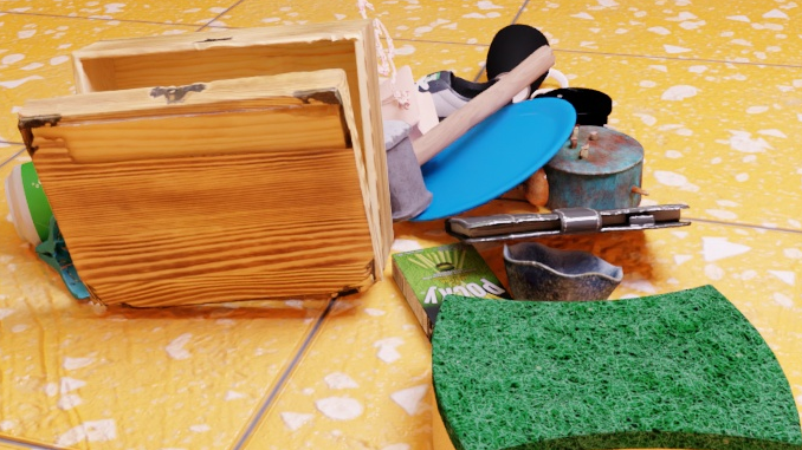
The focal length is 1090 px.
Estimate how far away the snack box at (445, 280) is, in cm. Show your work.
Endpoints: (404, 298), (483, 259)
Actual size ≈ 8.1 cm
Size in the image = √((483 - 404)² + (298 - 259)²) = 88 px
Distance from the camera = focal length × actual size / size in the image = 1090 × 8.1 / 88 = 100.3 cm
